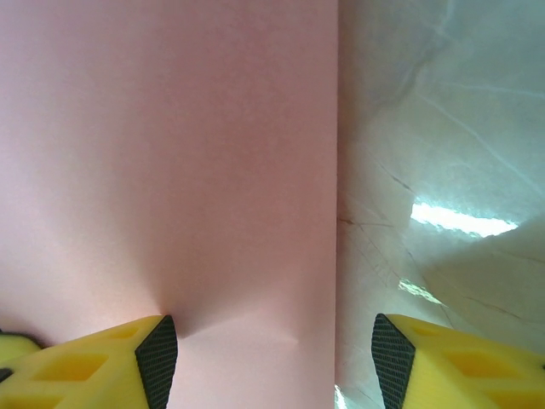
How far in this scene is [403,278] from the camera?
0.308 ft

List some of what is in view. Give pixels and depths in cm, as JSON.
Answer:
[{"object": "paper", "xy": [170, 153], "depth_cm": 8.8}]

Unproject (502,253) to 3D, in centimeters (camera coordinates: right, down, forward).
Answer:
(4.9, 1.0, 6.9)

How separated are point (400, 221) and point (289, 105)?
4.0cm

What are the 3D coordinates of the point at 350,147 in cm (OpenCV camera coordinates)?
(2.1, -1.5, 8.5)

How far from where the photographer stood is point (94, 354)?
0.070 meters

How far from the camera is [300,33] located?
0.240 ft

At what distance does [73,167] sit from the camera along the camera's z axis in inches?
3.59

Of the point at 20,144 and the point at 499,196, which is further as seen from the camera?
the point at 20,144

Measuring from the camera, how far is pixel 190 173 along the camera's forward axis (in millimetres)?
90

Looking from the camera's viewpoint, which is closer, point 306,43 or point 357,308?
point 306,43

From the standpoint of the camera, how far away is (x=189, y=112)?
8.3 cm

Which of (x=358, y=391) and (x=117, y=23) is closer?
(x=117, y=23)

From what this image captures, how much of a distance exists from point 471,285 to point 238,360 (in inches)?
3.17

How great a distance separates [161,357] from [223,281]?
0.028 m

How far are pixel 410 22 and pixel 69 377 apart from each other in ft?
0.322

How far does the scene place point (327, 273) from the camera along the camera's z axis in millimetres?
104

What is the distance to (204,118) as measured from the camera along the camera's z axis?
0.274 ft
